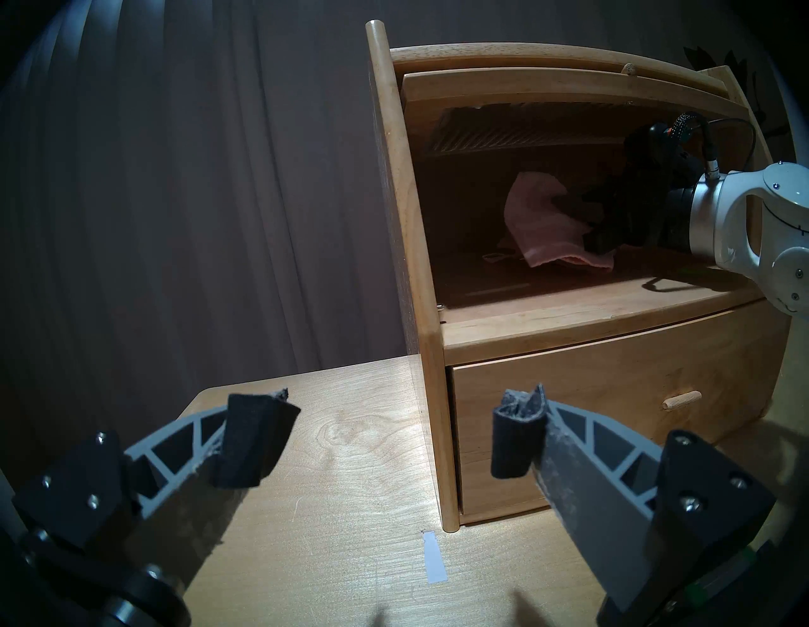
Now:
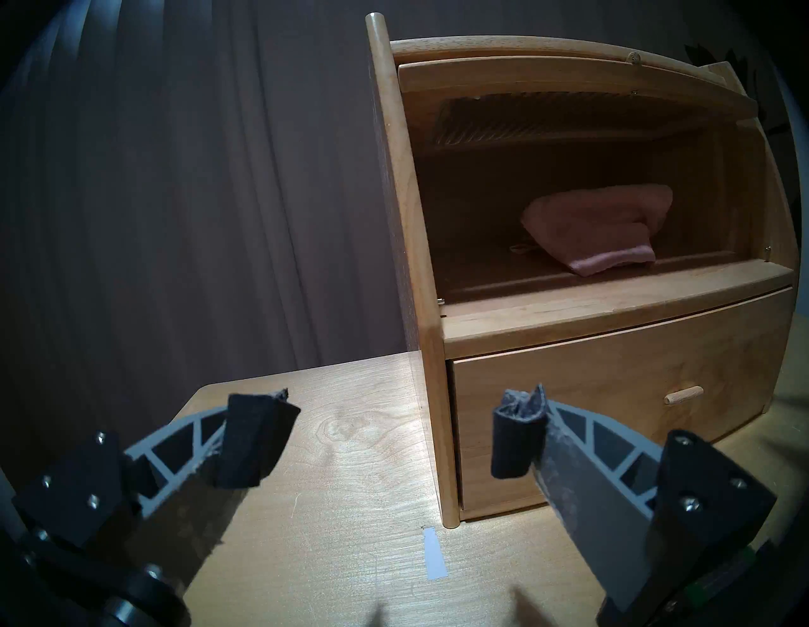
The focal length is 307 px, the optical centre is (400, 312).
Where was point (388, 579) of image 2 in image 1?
[388, 583]
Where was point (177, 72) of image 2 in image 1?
[177, 76]
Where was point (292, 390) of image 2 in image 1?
[292, 393]
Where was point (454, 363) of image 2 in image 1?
[454, 369]
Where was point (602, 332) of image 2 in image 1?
[600, 338]
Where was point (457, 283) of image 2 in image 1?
[457, 289]
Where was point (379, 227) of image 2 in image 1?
[379, 230]
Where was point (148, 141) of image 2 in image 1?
[148, 145]
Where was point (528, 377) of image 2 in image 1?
[527, 382]
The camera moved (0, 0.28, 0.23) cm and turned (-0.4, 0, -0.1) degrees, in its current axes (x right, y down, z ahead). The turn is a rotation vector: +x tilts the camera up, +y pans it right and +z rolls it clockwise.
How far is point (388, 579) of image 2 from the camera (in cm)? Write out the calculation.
Match in image 1: (388, 583)
Lens distortion: too large to triangulate
Depth by eye ≈ 20.3 cm
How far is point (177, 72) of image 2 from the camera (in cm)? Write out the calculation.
Match in image 1: (177, 76)
Lens distortion: too large to triangulate
Depth by eye ≈ 82.1 cm
